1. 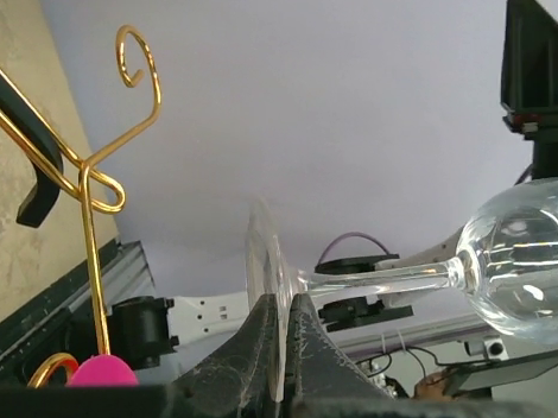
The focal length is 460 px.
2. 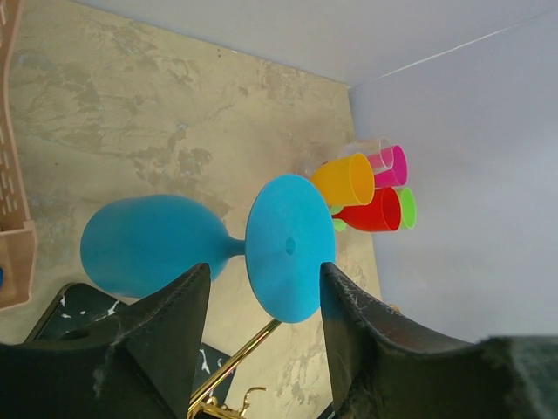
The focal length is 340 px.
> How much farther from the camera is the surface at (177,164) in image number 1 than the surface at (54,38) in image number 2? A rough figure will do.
48 centimetres.
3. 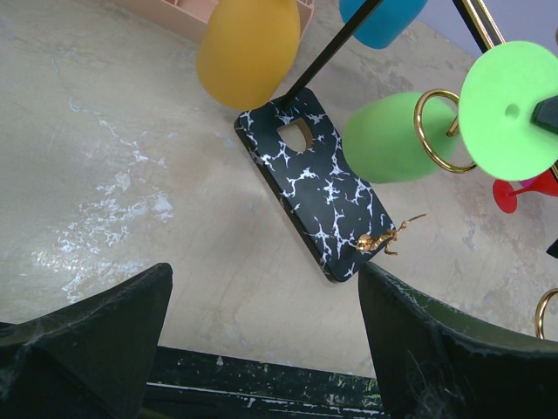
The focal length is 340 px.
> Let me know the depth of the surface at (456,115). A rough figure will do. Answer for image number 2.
Approx. 80 centimetres.
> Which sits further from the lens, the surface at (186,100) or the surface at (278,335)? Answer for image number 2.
The surface at (278,335).
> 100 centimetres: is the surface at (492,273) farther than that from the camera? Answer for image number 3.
Nope.
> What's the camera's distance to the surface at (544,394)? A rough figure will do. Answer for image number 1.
Approx. 181 centimetres.
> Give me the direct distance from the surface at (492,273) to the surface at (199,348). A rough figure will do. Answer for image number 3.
Approx. 54 centimetres.
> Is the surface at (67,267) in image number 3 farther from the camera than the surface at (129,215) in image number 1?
Nope.
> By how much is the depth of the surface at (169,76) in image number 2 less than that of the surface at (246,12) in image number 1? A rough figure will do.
30 centimetres.
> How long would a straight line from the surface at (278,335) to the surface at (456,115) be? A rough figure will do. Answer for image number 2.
Approx. 64 centimetres.
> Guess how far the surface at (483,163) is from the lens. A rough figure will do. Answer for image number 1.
Approx. 79 centimetres.
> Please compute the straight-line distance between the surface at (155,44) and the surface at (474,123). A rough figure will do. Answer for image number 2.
Approx. 69 centimetres.
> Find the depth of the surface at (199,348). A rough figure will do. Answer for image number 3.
Approx. 37 centimetres.
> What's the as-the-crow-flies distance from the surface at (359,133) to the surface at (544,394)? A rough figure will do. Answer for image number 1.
Approx. 166 centimetres.
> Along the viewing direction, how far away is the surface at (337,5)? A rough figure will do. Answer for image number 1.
Approx. 76 centimetres.
